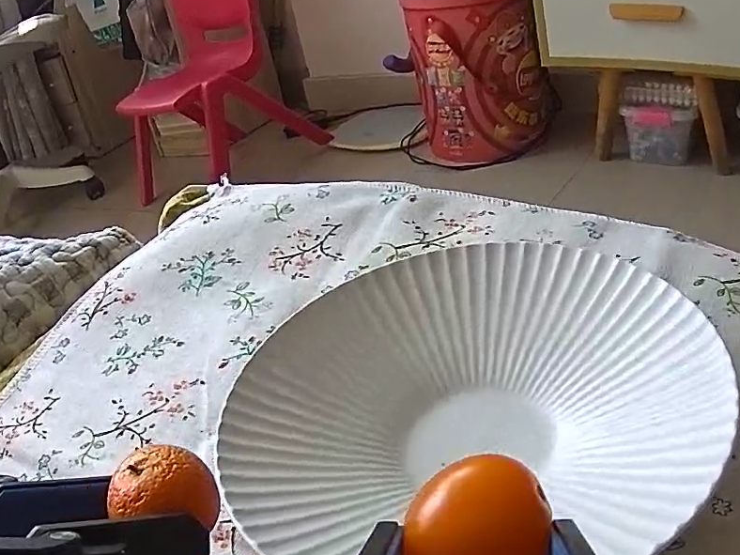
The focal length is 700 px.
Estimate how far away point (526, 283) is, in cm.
34.6
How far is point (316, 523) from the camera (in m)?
0.252
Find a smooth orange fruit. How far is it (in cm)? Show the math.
Location: (476, 532)
Endpoints: (404, 527), (550, 527)
Span in pixels = 550 - 404 = 146 px
Physical span ~ 3.0 cm
Depth = focal length * physical span / span in pixels = 700 * 3.0 / 146 = 14.4 cm
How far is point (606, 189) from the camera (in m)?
1.173
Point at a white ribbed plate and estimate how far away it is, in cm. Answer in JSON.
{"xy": [570, 362], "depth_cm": 32.0}
